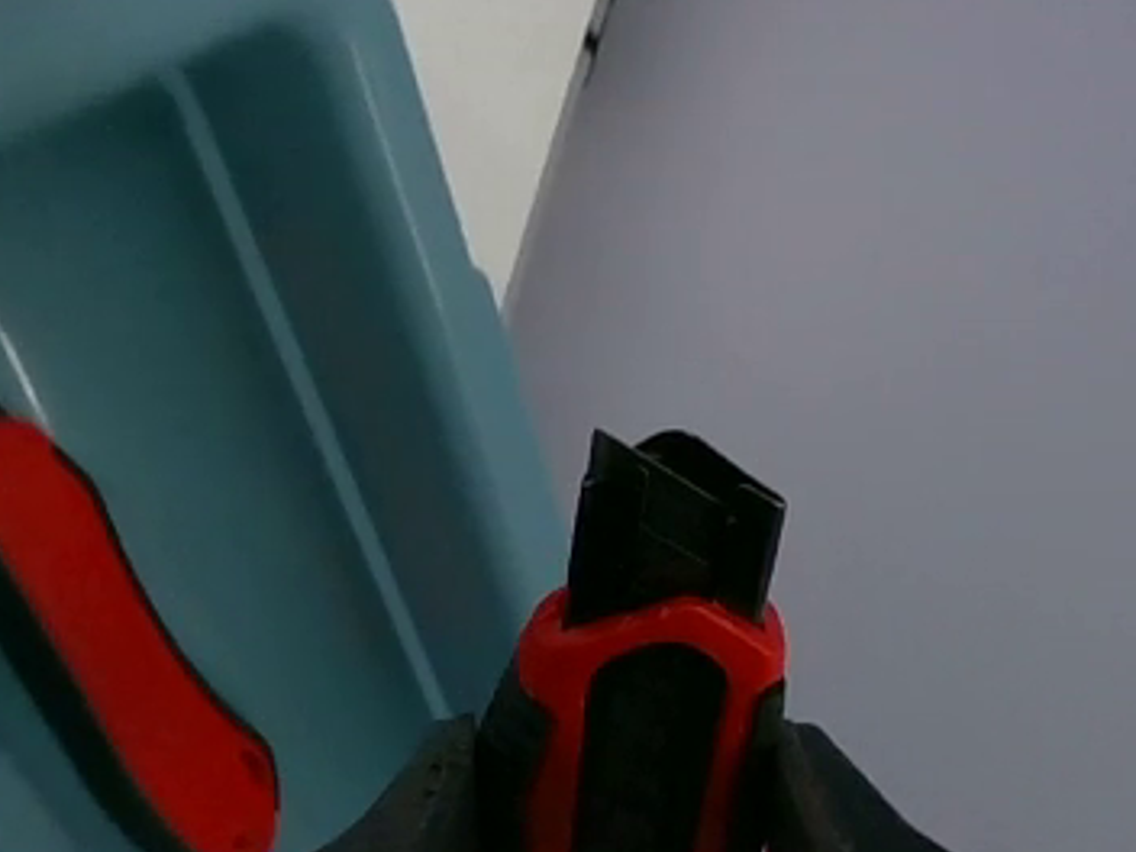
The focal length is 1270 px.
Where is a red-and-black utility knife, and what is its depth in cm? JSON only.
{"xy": [188, 779], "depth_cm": 27.5}
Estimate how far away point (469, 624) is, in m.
0.316
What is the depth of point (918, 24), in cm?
43.9
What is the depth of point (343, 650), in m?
0.326
